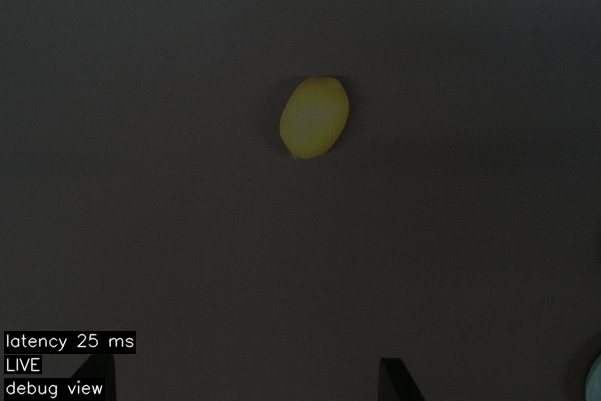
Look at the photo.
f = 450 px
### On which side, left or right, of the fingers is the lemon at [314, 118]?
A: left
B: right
B

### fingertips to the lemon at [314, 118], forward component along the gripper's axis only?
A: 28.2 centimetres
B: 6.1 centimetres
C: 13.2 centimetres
A

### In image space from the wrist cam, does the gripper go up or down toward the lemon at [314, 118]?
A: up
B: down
A

